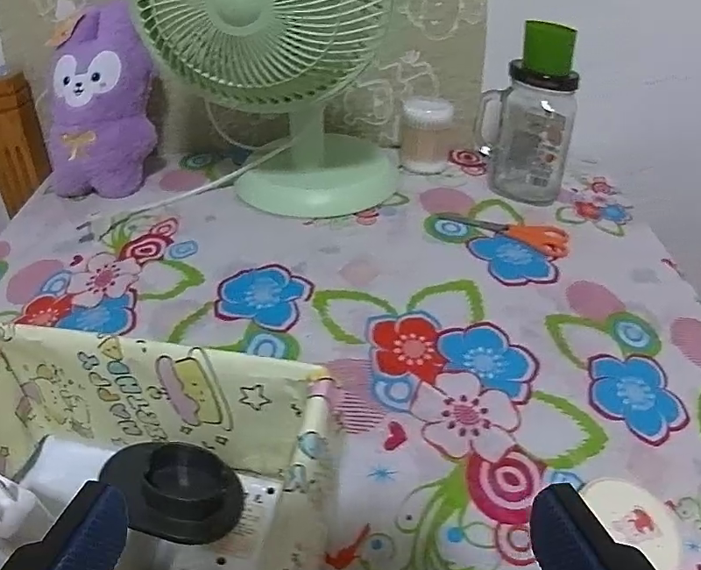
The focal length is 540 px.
1. Tell which is farther away: the spot at pixel column 401, row 3 or the spot at pixel column 229, row 474.
the spot at pixel column 401, row 3
2. By how much does the camera's distance to the spot at pixel column 4, row 310 exceed its distance to the spot at pixel column 71, row 401 (centimeters)? A rough figure will do.
around 15 cm
3. how far between the spot at pixel column 4, row 310 and the spot at pixel column 229, row 474
[centimeters] A rough figure will do.
around 30 cm
4. What distance is the spot at pixel column 95, row 320 from the camera at (centimeters)? A rough figure will do.
around 40 cm
